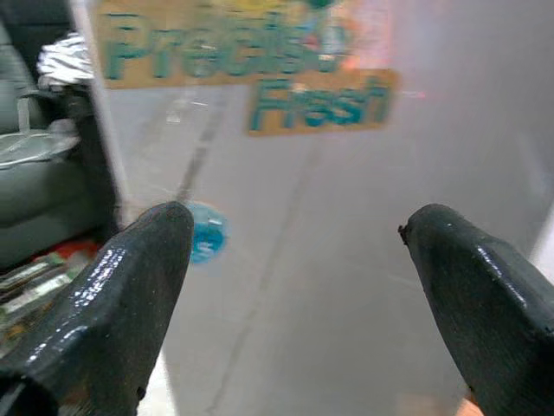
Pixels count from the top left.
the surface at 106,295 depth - 60 millimetres.
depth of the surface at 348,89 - 265 millimetres.
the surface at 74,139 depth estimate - 943 millimetres.
